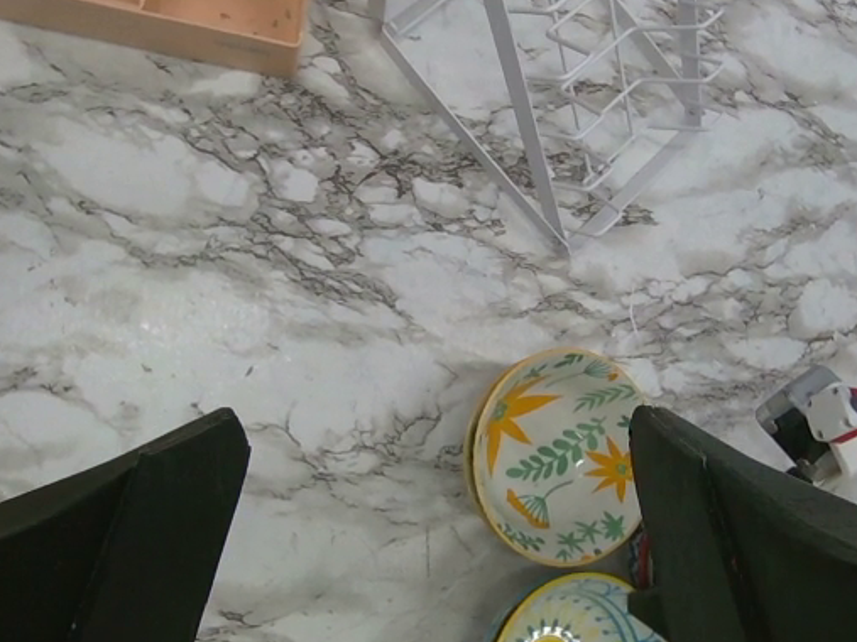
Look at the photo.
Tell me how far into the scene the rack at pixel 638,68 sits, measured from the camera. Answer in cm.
49.7cm
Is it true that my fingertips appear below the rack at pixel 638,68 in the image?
yes
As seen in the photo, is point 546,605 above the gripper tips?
no
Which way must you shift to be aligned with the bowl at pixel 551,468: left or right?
right
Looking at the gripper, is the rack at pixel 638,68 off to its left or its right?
right
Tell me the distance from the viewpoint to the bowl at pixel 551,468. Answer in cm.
42.4cm
